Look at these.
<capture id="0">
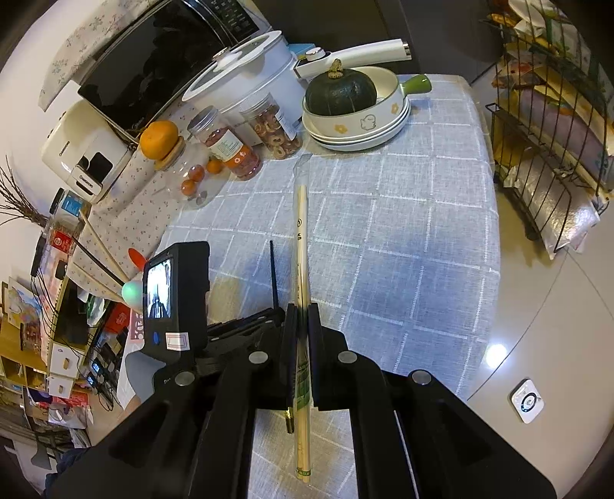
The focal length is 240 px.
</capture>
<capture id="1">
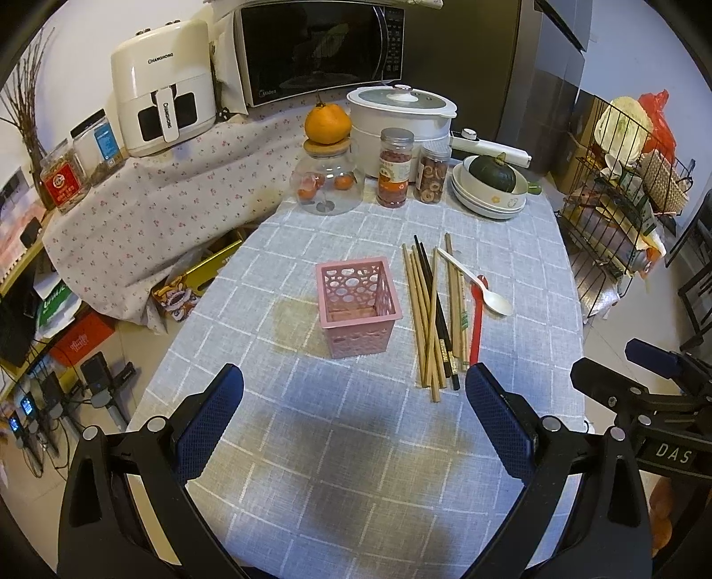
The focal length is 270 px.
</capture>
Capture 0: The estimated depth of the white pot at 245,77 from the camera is 29.6 cm.
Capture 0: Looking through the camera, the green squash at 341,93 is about 24.9 cm away.
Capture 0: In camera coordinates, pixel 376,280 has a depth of 24.6 cm.
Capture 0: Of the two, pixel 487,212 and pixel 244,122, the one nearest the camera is pixel 487,212.
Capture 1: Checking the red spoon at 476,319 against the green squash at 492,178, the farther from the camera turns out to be the green squash.
